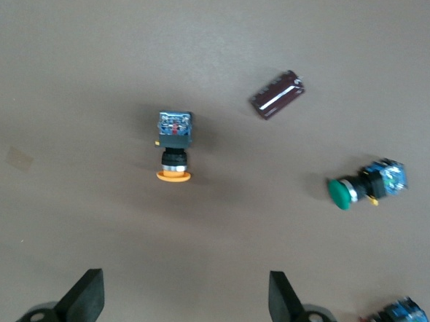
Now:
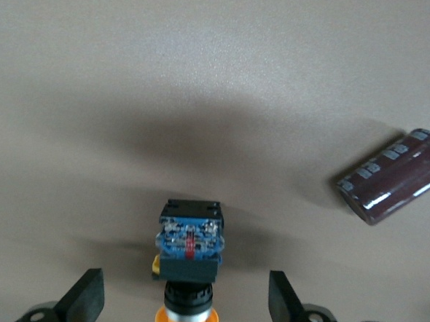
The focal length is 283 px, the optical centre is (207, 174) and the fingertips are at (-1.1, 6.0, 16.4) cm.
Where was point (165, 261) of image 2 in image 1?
[162, 135]
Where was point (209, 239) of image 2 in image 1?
[184, 124]
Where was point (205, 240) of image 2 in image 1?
[182, 124]
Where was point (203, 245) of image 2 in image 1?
[181, 127]
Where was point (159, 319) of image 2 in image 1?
[159, 173]
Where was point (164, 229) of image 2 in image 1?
[161, 119]
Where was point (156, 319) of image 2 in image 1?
[157, 173]
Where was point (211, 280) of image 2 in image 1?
[185, 146]
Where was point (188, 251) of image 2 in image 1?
[174, 130]
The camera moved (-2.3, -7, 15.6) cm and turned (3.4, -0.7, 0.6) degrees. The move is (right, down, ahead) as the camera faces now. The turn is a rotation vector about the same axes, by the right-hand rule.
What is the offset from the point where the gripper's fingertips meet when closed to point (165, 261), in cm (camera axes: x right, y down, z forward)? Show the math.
In image 1: (162, 135)
Lens distortion: small
Without the rotation = (162, 135) rotated by (-3.4, 0.7, -0.6) degrees = (165, 153)
Disparity in y = 153 - 261 = -108 px
Pixels from centre = 153 - 174 = -21 px
Depth = (focal length × move down - pixels from centre × move ahead) / disparity = (283 × (-7) - (-21) × 15.6) / (-108) = (-1981 - (-327.6)) / (-108) = -1653.4 / (-108) = 15.3 cm
Right of the camera = (x - centre x) × depth / focal length = (165 - 207) × 15.3 / 283 = -2.3 cm
Down from the camera = (y - centre y) × depth / focal length = (261 - 174) × 15.3 / 283 = 4.7 cm
Offset = (right, down, depth) - fingertips = (-2.3, 4.7, 15.3) - (-1.1, 6.0, 16.4) = (-1.2, -1.3, -1.1) cm
Between the fingers? maybe
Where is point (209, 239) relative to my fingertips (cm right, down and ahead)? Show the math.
In image 1: (184, 124)
Lens distortion: small
Without the rotation = (184, 124) rotated by (-3.4, 0.7, -0.6) degrees = (187, 141)
Disparity in y = 141 - 239 = -98 px
Pixels from centre = 141 - 174 = -33 px
Depth = (focal length × move down - pixels from centre × move ahead) / disparity = (283 × (-7) - (-33) × 15.6) / (-98) = (-1981 - (-514.8)) / (-98) = -1466.2 / (-98) = 15.0 cm
Right of the camera = (x - centre x) × depth / focal length = (209 - 207) × 15.0 / 283 = 0.1 cm
Down from the camera = (y - centre y) × depth / focal length = (239 - 174) × 15.0 / 283 = 3.4 cm
Offset = (right, down, depth) - fingertips = (0.1, 3.4, 15.0) - (-1.1, 6.0, 16.4) = (1.2, -2.6, -1.4) cm
Between the fingers? no
